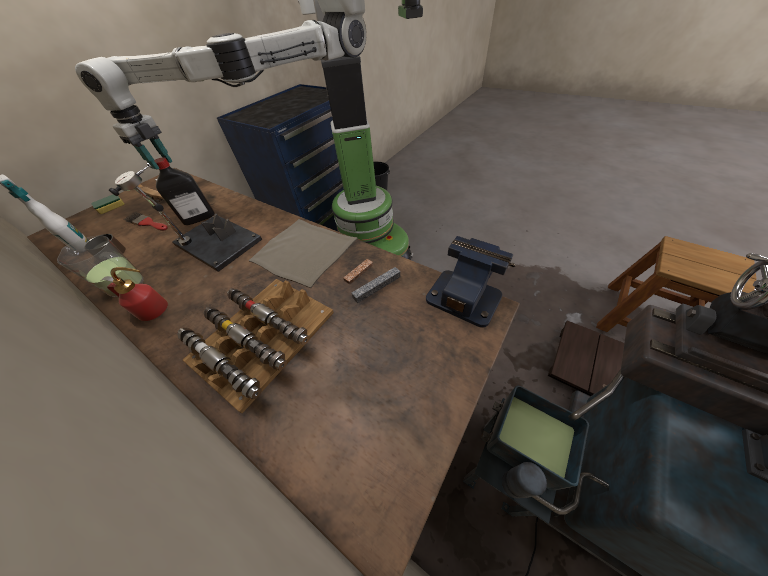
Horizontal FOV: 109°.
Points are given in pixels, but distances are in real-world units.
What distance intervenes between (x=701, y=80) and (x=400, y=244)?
468.4 cm

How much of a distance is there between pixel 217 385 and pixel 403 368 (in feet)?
1.31

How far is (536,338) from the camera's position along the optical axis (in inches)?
62.68

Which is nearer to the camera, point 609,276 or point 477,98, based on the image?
point 609,276

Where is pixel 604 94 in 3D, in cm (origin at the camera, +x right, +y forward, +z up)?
(315.0, 391.3, 276.4)

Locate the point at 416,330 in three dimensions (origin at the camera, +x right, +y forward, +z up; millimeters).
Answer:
(80, 673, -104)

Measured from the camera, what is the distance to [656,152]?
2.85 m

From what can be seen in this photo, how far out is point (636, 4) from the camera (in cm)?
326.4

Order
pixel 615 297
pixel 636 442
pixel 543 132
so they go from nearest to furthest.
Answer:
pixel 636 442, pixel 615 297, pixel 543 132

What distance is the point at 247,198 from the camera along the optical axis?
3.735ft

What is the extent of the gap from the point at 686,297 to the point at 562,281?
1.964ft

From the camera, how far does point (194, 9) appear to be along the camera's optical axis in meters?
1.32

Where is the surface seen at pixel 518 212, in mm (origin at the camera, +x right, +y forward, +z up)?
(1162, 2366, 652)

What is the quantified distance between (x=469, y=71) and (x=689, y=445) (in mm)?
4941

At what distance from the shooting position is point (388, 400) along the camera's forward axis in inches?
22.46

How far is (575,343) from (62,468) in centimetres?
179.7

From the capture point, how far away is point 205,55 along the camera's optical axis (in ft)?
2.29

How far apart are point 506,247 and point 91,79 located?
220.1 centimetres

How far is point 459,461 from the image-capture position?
4.043ft

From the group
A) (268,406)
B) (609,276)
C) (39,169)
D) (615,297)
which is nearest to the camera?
(268,406)

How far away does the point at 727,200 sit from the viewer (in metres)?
2.27

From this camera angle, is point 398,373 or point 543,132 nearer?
point 398,373

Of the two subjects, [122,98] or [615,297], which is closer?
[122,98]
